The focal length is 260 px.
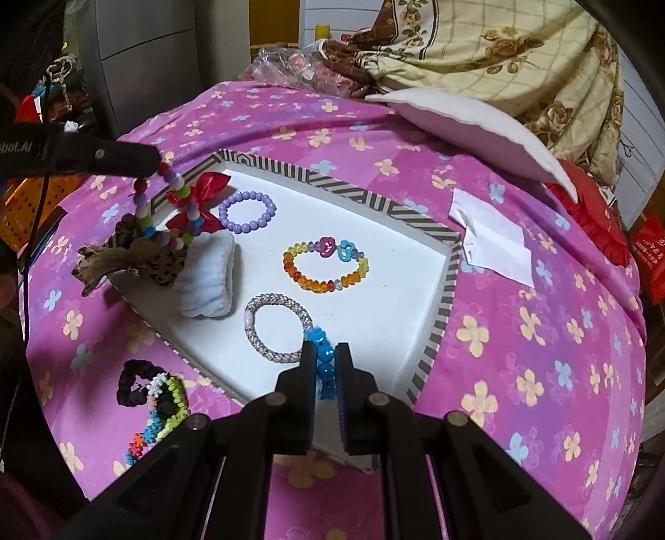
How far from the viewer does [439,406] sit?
17.3cm

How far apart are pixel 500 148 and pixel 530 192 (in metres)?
0.12

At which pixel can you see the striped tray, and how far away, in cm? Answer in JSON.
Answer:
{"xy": [450, 270], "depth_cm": 21.6}

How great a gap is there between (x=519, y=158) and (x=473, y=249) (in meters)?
0.25

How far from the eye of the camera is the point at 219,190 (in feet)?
0.90

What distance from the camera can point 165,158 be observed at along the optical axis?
0.35 m

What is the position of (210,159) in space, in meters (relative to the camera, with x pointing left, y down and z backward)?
(0.153, -0.173, -0.299)

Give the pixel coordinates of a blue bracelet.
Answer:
[322,361]

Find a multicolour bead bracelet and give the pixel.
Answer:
(166, 208)

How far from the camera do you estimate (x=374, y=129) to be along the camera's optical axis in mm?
439

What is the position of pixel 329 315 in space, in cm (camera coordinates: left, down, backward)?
(-0.7, 2.6, -21.3)

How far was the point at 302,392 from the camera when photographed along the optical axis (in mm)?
85

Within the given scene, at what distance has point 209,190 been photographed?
272mm

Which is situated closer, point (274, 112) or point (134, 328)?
point (134, 328)

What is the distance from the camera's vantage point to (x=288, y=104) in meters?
0.51

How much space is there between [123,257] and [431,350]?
0.28m

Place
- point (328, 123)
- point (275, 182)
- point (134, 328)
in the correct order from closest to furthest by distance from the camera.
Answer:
point (134, 328) → point (275, 182) → point (328, 123)

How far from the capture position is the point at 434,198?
0.32 metres

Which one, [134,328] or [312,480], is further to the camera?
[134,328]

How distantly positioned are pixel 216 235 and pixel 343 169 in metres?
0.22
